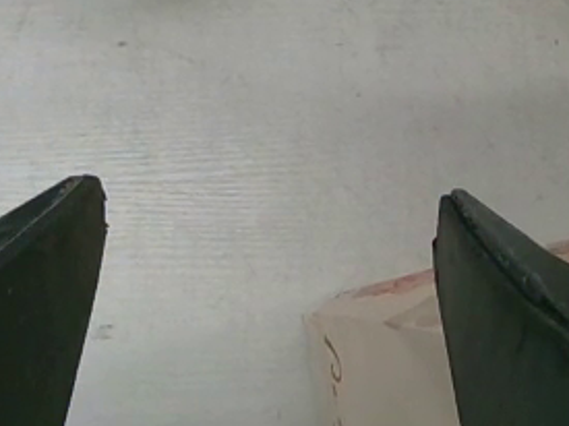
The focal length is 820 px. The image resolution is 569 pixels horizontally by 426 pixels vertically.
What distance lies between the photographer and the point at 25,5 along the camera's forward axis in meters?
0.37

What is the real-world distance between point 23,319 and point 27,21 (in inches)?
11.59

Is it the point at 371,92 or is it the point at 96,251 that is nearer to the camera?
the point at 96,251

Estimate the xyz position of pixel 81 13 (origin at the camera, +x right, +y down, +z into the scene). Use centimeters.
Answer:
(-9.6, -9.4, 37.6)

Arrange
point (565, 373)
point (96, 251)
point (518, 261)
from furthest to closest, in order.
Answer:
point (96, 251), point (518, 261), point (565, 373)

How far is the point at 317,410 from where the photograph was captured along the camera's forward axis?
364 millimetres

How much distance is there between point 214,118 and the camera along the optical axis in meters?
0.38

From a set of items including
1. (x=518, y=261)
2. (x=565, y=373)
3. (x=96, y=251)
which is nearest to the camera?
(x=565, y=373)

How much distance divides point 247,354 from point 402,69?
15.1 centimetres

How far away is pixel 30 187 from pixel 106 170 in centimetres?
3.4

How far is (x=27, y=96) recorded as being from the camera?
36.9cm

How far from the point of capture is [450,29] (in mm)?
393

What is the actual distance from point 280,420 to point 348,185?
0.352 feet

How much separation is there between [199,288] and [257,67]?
106mm

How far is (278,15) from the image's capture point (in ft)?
1.26

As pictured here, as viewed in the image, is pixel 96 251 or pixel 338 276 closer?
pixel 96 251

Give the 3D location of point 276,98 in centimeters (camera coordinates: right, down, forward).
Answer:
(-0.4, -5.4, 38.0)

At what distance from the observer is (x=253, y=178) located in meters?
0.37

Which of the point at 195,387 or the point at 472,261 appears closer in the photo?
the point at 472,261

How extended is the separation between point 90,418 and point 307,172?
14.1cm

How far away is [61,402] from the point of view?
0.13 meters

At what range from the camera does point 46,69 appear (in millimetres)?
371

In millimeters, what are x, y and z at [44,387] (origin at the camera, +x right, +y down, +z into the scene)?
(-35, 25, 122)
